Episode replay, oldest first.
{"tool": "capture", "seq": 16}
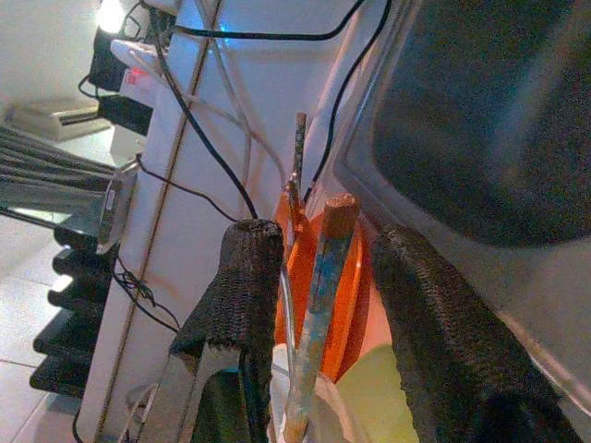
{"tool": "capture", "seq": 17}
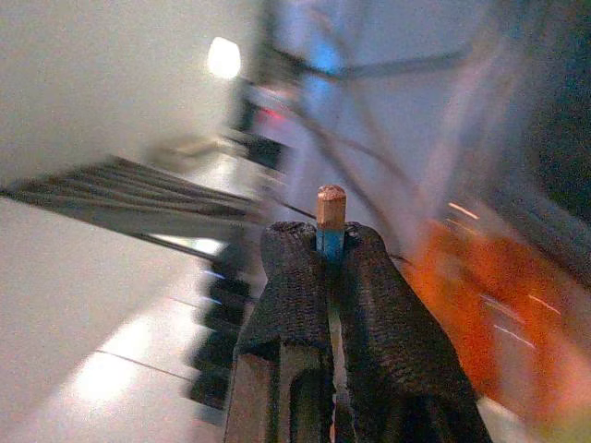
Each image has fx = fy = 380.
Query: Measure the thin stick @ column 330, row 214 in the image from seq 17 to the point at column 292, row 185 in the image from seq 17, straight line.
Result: 448 millimeters
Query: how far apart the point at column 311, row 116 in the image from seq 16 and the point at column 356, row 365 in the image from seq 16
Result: 358 millimeters
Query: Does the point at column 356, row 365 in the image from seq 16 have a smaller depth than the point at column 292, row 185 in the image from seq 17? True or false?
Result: true
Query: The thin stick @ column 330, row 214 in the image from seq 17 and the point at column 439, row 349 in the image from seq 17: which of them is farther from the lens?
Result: the thin stick @ column 330, row 214 in the image from seq 17
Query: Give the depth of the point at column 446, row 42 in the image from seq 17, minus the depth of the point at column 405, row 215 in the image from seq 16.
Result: 189 millimeters
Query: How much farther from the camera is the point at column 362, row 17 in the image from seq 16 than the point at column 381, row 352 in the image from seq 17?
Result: 391 millimeters
